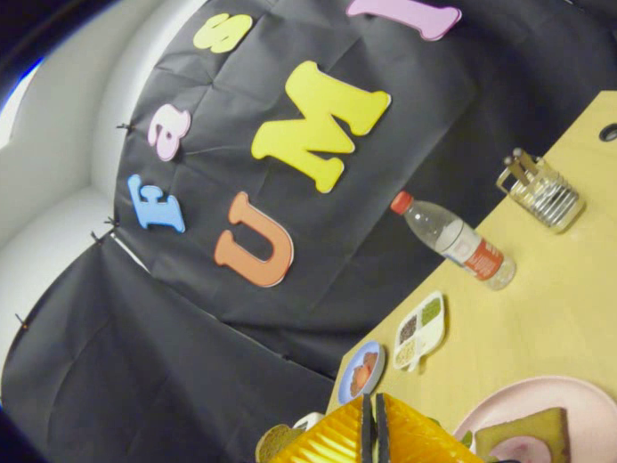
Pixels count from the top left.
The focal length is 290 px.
* **the pink plate seen at <596, 425> depth from viewpoint:** 7.9 centimeters
* **estimated depth of the small divided dish seen at <419, 329>:** 52.2 centimeters
* **the blue plate seen at <361, 372> distance from viewpoint:** 62.6 centimeters
* **the point at <206, 134> camera depth:** 90.5 centimeters
